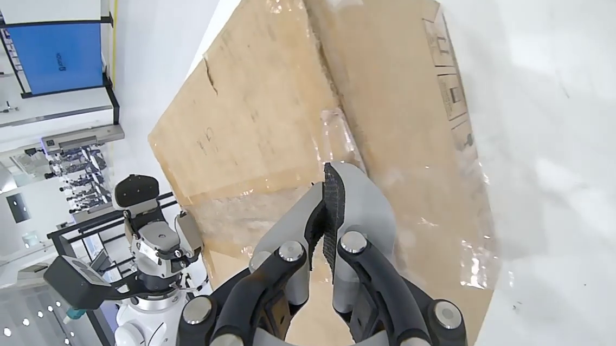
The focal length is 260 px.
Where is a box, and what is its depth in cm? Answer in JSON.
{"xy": [331, 61], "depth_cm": 11.6}
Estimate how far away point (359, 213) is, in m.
0.09
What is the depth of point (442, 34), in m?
0.20
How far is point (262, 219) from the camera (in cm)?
20.3
